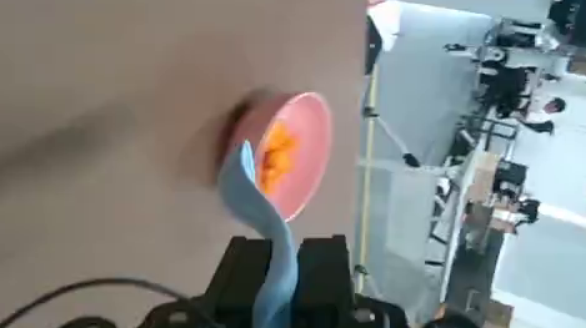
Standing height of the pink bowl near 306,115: 2.2 inches
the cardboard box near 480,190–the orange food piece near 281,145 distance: 90.9 inches
